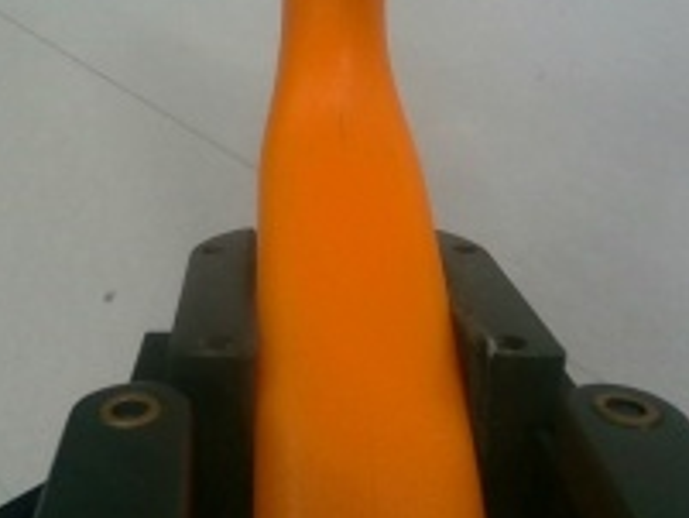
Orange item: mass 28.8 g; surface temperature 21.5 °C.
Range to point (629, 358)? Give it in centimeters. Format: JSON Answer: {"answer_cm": 14.8}
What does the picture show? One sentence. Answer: A smooth orange object, narrower at the top, sits between two dark gripper jaws above a pale surface.
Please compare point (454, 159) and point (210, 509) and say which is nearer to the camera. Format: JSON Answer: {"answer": "point (210, 509)"}
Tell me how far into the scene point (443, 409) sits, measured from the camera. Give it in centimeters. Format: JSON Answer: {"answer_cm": 7.9}
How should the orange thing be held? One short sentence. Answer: Hold it firmly around its wider part so that it doesn't slip or twist.
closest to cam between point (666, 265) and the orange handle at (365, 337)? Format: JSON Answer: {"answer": "orange handle at (365, 337)"}
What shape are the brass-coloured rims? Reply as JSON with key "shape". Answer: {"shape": "round"}
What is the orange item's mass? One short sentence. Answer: The orange item's mass is 28.8 g.
